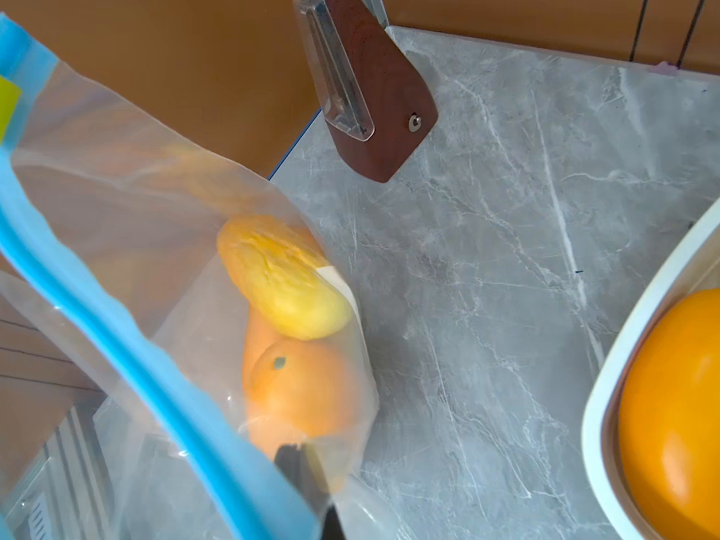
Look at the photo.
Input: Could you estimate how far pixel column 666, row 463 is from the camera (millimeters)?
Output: It's 252 millimeters away.
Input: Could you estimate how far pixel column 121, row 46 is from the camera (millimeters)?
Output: It's 361 millimeters away.
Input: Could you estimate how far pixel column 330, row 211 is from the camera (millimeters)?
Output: It's 473 millimeters away.
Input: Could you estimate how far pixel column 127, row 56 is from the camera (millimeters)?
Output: It's 369 millimeters away.
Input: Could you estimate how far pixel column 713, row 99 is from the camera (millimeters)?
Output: It's 367 millimeters away.
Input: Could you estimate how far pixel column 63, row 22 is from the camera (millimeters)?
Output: It's 315 millimeters away.
